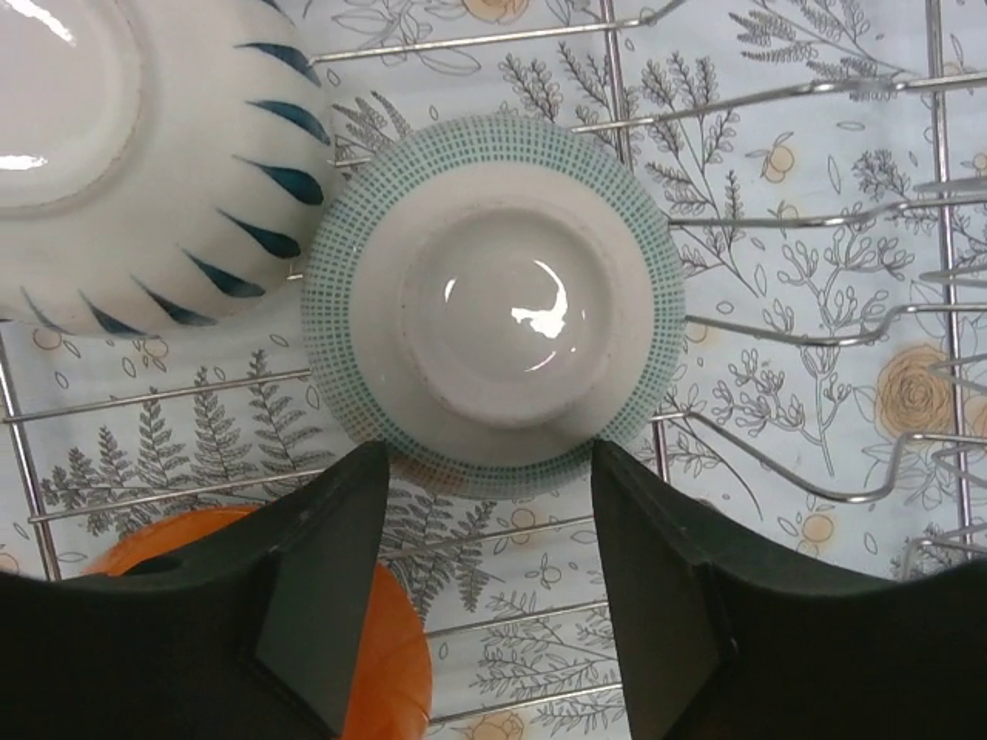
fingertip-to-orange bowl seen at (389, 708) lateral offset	left: 2.7 cm
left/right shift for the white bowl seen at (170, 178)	left: 6.7 cm
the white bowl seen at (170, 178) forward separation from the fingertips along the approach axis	3.2 cm
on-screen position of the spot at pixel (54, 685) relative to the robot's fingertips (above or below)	below
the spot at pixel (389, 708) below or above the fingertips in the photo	below
